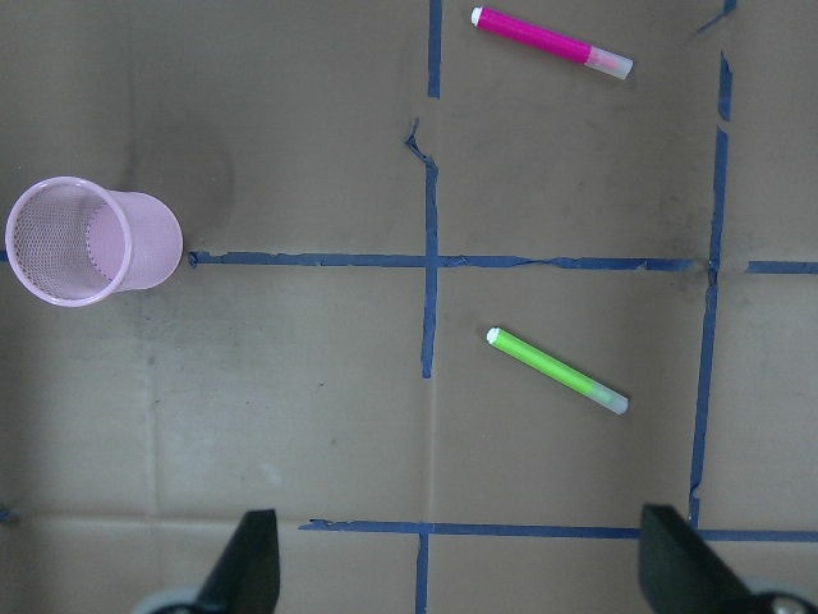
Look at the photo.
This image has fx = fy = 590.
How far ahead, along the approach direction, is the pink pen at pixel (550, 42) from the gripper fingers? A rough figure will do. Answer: 0.33 meters
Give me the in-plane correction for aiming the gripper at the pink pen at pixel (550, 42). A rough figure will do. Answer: right by 0.10 meters; up by 0.24 meters
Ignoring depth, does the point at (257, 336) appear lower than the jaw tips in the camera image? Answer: no
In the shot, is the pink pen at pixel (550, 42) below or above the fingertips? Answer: above
